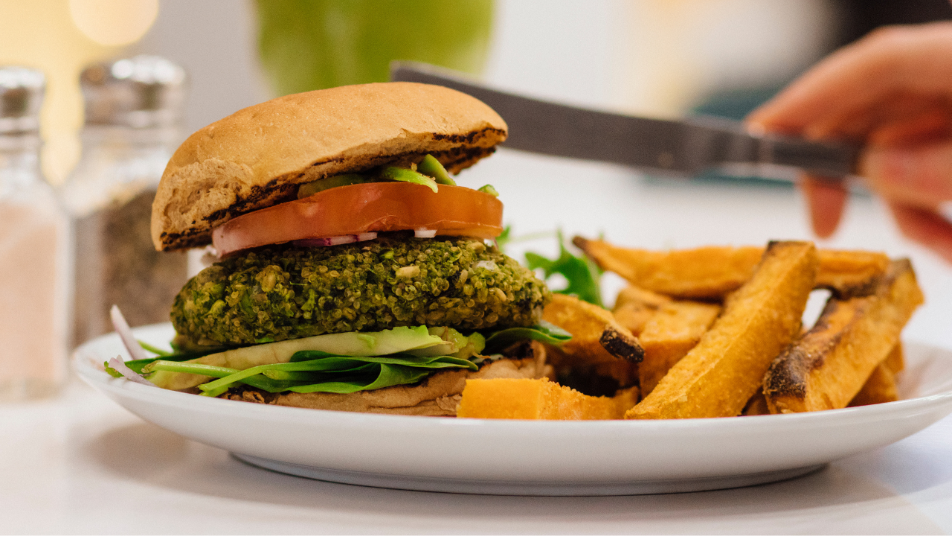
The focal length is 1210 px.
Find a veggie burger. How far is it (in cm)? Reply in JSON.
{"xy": [345, 254], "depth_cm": 31.7}
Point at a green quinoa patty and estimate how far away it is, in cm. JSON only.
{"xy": [357, 290], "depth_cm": 31.0}
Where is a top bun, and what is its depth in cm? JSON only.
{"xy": [312, 151], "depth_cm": 30.6}
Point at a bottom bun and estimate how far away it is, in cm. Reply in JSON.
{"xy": [410, 396], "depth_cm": 31.5}
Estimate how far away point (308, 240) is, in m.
0.32
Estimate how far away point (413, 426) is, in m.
0.27
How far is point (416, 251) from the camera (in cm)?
31.9
